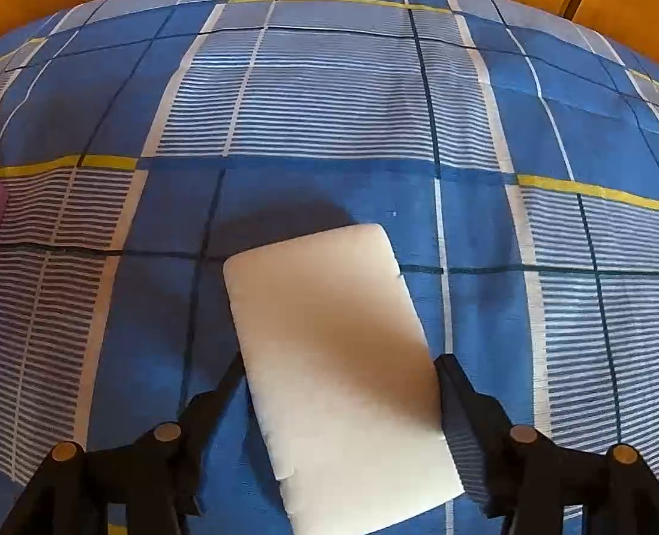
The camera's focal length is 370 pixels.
In this photo, of pixel <395, 5> and pixel <306, 355>, the more distant one is pixel <395, 5>.
The nearer to the camera, of pixel <541, 444> and pixel <635, 364>, is pixel <541, 444>.
Of pixel <459, 442> and pixel <480, 180>, the more distant from the viewpoint is pixel <480, 180>.
The distance separating pixel <480, 180> and pixel <459, 442> is roughly 12.6 cm.
Pixel <399, 429> has a depth from the camera of 10.3 cm.
